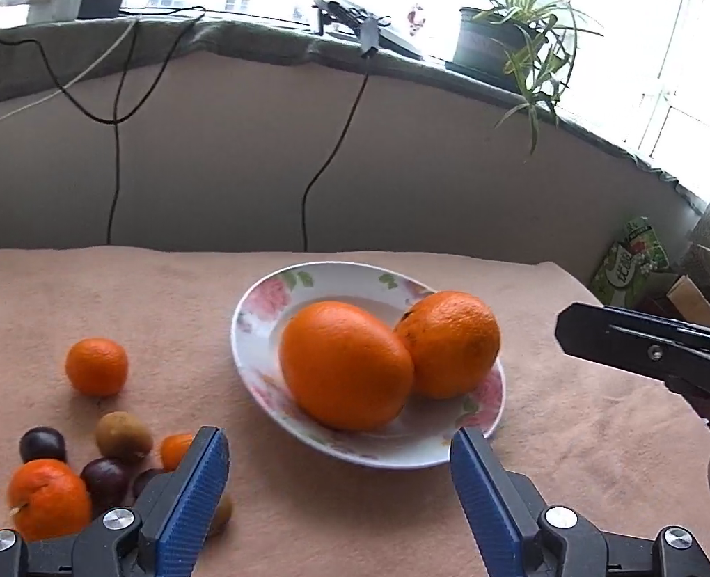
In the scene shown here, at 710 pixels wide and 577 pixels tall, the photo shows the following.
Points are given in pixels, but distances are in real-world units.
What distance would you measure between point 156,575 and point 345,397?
14.8 centimetres

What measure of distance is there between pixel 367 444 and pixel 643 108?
2.259 meters

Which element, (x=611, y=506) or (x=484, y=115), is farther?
(x=484, y=115)

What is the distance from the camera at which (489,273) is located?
465 mm

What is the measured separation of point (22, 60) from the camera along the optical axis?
297 mm

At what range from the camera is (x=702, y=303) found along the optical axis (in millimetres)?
650

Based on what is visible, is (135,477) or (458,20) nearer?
(135,477)

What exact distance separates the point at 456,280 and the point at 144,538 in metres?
0.397

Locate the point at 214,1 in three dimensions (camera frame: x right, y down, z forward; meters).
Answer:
(-0.381, -0.822, 0.961)

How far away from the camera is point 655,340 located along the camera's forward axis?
0.109 m

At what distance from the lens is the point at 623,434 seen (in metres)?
0.293

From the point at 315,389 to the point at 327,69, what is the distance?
1.241 ft

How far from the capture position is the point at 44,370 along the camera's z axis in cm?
20.8

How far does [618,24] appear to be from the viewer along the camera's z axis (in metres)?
1.315

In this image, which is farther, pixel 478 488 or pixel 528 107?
pixel 528 107

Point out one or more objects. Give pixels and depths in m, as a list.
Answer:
- floral plate [279, 305]: 0.289 m

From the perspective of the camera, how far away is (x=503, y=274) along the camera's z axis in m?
0.475

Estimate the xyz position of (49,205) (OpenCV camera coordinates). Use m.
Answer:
(-0.350, -0.104, 0.397)
